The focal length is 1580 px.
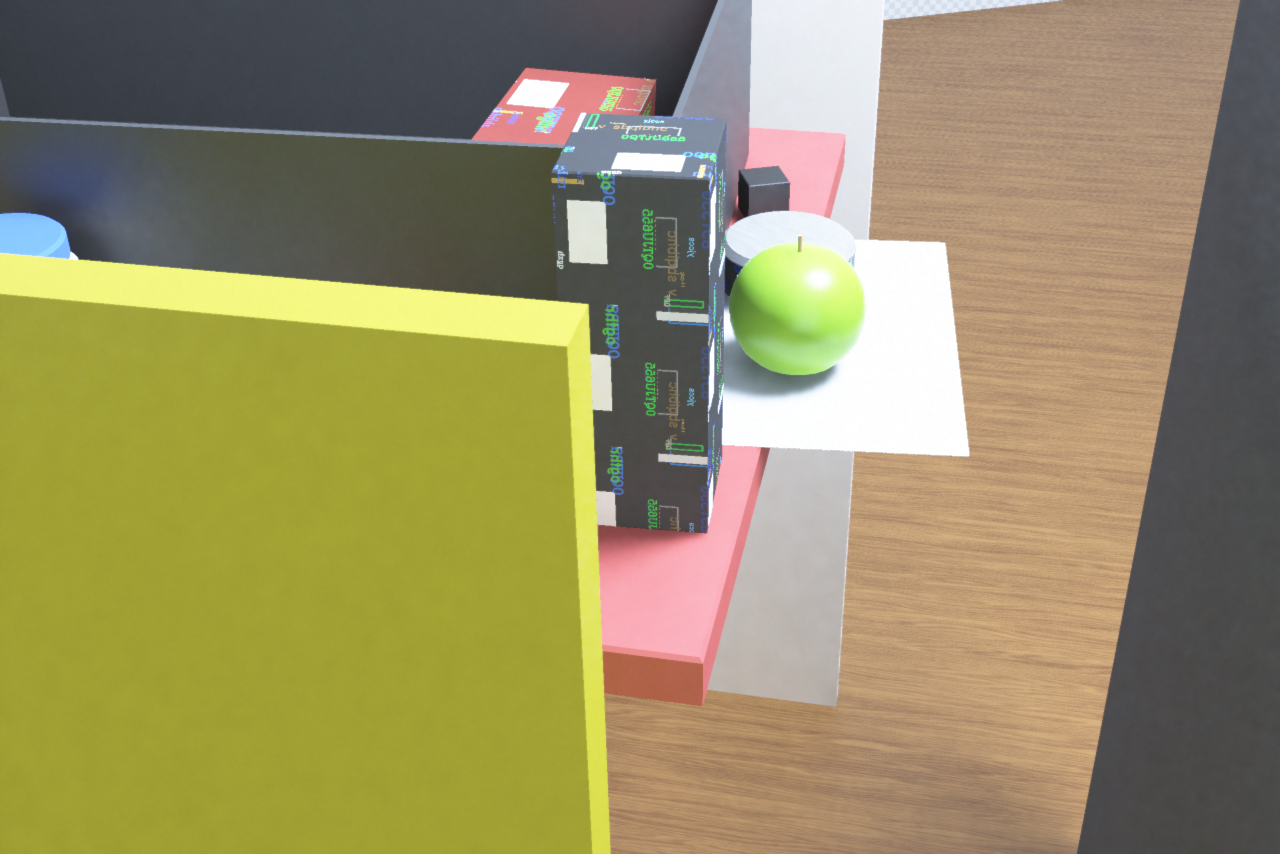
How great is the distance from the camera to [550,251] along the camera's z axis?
802mm

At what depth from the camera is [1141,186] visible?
9.642ft

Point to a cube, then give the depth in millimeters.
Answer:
(763,190), 1071 millimeters

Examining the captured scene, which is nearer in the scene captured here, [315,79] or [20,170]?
[20,170]

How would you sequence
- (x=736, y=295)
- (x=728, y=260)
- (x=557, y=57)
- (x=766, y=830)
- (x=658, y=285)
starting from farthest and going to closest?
1. (x=766, y=830)
2. (x=557, y=57)
3. (x=728, y=260)
4. (x=736, y=295)
5. (x=658, y=285)

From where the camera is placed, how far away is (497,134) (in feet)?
3.268

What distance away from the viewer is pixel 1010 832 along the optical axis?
162.0cm

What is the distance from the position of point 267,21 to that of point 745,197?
39.7 cm

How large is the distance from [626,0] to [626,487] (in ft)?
1.600

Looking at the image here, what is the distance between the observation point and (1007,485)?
2.138 meters

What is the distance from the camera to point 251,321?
36.9 centimetres

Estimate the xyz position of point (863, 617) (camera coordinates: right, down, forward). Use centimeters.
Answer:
(27.1, 23.1, 191.1)

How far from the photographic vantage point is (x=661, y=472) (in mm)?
770

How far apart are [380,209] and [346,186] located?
0.020m

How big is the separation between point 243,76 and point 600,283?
1.996ft

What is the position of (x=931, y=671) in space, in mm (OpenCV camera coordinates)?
(338, 283, 1828)

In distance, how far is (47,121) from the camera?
0.810 metres

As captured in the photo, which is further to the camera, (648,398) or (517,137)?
(517,137)
